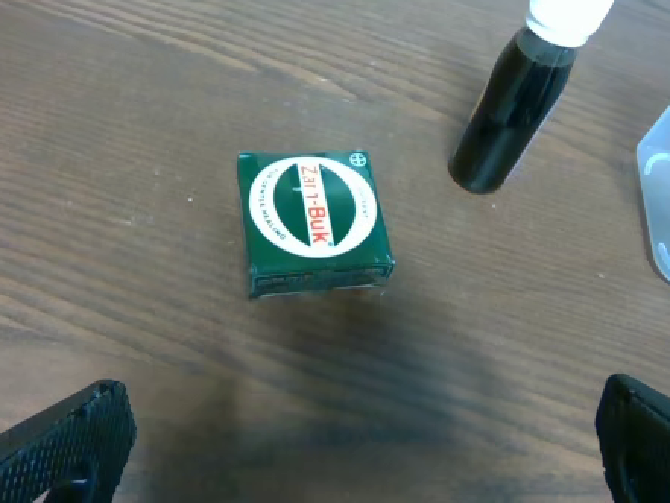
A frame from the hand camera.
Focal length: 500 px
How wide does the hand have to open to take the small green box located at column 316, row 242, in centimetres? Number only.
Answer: 5.9
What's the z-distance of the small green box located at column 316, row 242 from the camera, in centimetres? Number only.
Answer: 20.6
